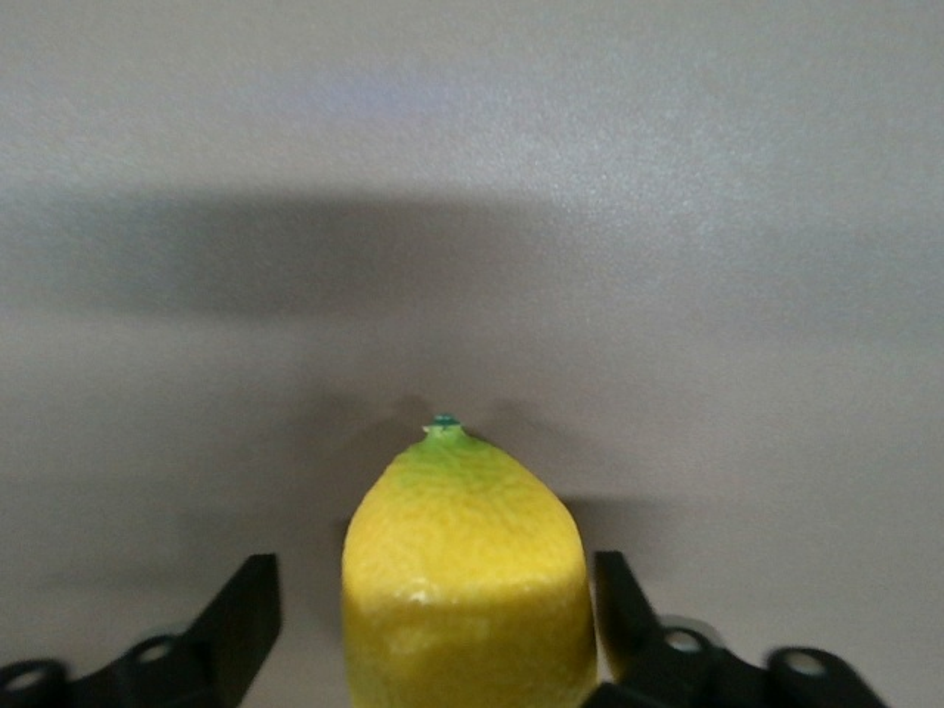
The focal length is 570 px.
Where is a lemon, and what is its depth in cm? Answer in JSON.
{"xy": [466, 589], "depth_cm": 10.9}
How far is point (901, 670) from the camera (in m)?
0.178
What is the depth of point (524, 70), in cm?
13.9
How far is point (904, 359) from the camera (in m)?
0.156
